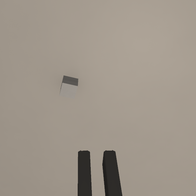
Left or right: where is the cube near (69, 87) relative to the jaws? Answer in a sentence.
For the cube near (69, 87), it's left.

What forward distance along the tool axis separates the fingertips from the cube near (69, 87)? Tell me briefly.
178mm ahead.

